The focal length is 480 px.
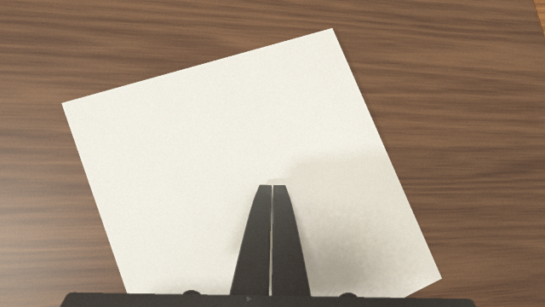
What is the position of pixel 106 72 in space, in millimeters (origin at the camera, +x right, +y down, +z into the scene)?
(-61, -30, 175)

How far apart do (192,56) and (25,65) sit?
2.32 inches

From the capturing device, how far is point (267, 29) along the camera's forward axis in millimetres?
195

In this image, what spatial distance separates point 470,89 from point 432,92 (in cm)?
2.0

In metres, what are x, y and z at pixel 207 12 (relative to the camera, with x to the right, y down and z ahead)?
(-0.026, -0.056, 0.191)

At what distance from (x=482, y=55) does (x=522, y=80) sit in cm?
2.3

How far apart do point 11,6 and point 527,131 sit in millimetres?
218

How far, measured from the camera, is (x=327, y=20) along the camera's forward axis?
20.3 cm

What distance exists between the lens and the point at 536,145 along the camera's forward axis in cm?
21.4

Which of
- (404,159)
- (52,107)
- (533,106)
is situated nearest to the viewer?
(52,107)

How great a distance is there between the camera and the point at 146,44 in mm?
181

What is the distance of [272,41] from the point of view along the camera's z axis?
0.638 feet

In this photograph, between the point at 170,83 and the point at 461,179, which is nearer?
the point at 170,83

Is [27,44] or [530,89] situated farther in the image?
[530,89]

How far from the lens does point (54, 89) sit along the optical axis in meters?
0.169

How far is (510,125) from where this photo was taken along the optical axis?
0.213m

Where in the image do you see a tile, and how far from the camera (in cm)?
(235, 140), 17.8 cm

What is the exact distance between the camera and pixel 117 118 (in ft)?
0.556
